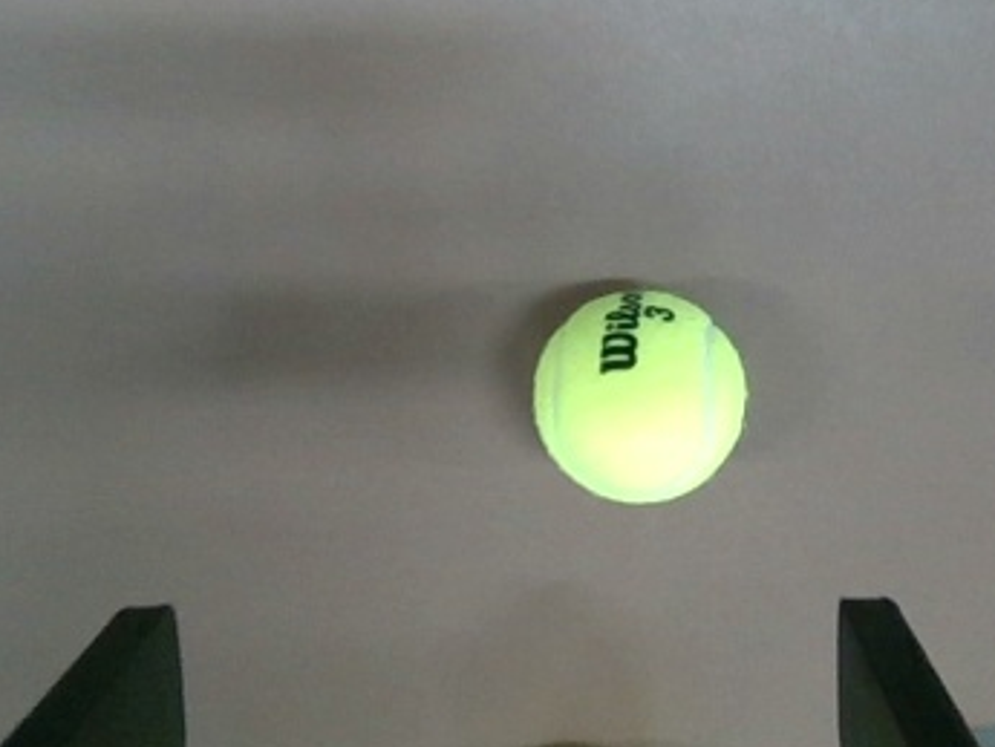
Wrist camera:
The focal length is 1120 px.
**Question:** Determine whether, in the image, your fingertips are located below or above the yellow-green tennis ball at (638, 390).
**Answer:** Below.

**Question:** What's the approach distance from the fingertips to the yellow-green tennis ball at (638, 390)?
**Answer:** Roughly 17 cm.

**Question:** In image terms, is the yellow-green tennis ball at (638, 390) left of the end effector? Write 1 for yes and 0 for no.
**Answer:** 0

